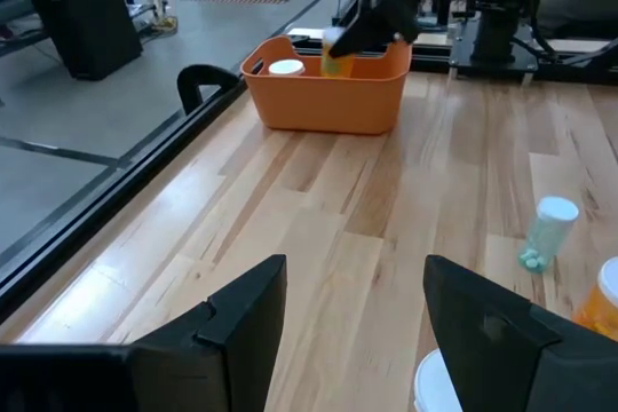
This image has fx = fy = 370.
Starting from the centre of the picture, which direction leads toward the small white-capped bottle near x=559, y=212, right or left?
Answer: Right.
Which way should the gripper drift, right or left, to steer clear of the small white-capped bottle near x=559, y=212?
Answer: Left.
